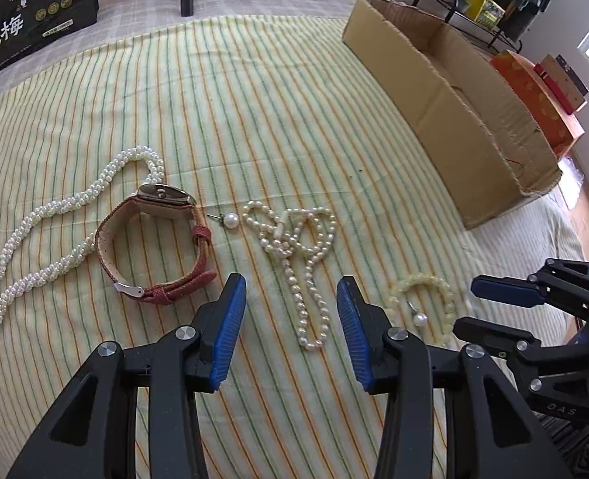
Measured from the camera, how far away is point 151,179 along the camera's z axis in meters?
0.14

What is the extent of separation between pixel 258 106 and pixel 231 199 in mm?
79

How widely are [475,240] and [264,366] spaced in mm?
184

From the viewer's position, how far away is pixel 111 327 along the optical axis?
0.361 ft

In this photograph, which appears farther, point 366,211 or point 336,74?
point 336,74

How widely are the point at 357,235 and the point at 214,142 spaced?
0.349ft

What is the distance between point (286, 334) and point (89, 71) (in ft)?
0.89

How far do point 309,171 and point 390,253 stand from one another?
0.07m

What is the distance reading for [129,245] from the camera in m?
0.13

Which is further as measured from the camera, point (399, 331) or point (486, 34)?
point (486, 34)

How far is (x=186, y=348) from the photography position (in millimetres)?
72

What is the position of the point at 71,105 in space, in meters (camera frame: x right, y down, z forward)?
(-0.181, -0.102, 0.140)

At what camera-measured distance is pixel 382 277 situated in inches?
6.08

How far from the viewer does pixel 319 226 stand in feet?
0.51

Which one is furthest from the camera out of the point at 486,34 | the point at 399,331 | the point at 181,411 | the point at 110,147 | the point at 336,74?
the point at 486,34

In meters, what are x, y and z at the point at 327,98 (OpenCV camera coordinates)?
(0.027, -0.113, 0.195)

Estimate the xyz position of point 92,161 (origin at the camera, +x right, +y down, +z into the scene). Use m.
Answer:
(-0.131, -0.047, 0.133)

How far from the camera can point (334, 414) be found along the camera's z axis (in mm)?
122

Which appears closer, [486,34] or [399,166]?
[399,166]

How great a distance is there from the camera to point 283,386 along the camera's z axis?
12.2cm

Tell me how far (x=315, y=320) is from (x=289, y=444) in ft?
0.24

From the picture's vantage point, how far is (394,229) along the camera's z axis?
0.17 metres

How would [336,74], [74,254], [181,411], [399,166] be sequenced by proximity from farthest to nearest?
[336,74] → [399,166] → [74,254] → [181,411]
